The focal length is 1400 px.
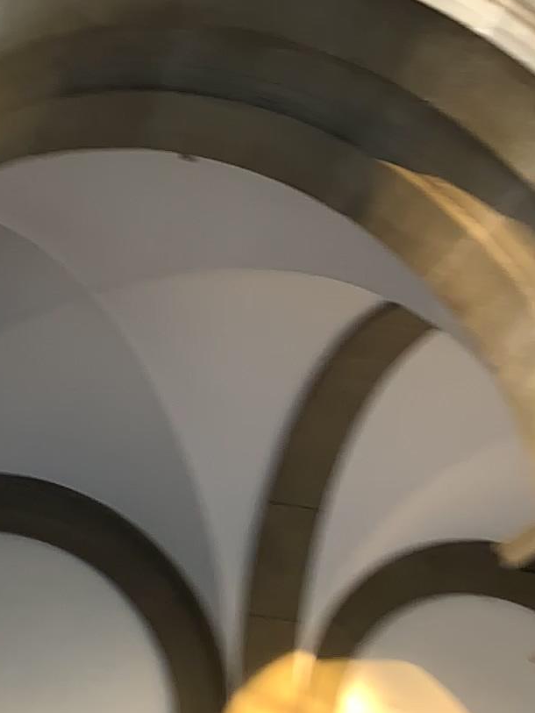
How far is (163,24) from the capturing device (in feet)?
14.4

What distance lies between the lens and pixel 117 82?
464 cm

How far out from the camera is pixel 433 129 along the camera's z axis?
472cm

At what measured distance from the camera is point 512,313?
4937mm
